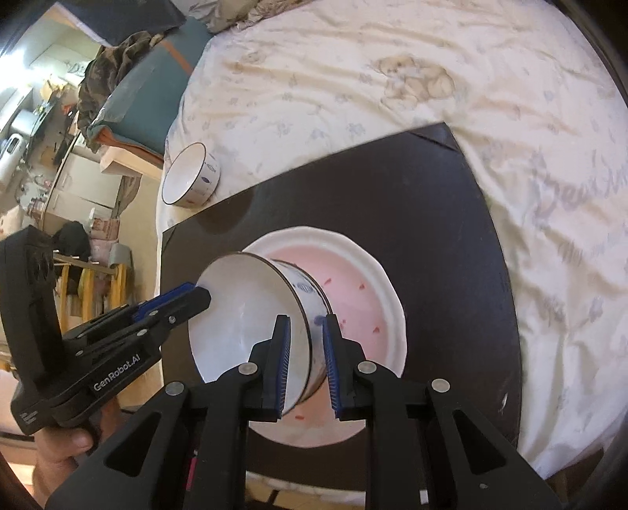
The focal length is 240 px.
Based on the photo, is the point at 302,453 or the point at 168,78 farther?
the point at 168,78

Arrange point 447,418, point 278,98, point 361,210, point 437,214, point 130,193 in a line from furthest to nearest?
point 130,193, point 278,98, point 361,210, point 437,214, point 447,418

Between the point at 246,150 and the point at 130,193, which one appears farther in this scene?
the point at 130,193

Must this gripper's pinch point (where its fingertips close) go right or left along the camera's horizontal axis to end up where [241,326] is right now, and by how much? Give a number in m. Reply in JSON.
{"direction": "left", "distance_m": 0.047}

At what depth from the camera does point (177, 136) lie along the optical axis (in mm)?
460

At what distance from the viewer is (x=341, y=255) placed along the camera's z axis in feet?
0.65

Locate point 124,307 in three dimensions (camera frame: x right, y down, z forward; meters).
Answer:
(-0.151, 0.039, 0.160)

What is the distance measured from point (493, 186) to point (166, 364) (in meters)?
0.52

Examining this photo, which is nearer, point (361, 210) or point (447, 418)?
point (447, 418)

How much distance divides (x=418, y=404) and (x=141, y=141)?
65.1 cm

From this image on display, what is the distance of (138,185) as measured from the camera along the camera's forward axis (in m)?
1.74

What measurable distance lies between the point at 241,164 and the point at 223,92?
0.860 ft

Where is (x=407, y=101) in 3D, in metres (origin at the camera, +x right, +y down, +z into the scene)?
(0.132, -0.205, 0.241)

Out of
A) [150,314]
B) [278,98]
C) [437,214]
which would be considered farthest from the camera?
[278,98]

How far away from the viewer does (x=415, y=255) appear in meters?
0.21

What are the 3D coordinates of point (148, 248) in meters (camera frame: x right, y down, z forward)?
(-1.023, -0.079, 1.345)

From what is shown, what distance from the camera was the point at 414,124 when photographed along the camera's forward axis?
0.759 feet

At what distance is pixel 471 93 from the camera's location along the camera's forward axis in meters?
0.18

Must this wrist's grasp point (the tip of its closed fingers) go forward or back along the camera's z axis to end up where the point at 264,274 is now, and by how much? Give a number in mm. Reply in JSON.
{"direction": "forward", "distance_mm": 26}

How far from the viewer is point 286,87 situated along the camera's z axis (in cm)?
34.5

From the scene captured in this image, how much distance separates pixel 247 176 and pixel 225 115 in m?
0.20

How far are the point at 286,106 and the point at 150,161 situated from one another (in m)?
0.39

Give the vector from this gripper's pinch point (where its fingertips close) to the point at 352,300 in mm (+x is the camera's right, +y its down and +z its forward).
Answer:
(40, -3, 73)

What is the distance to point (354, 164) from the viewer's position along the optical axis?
25.7cm

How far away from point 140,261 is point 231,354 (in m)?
1.62

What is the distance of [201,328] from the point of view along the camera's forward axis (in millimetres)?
169

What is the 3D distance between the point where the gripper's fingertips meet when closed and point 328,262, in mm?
91
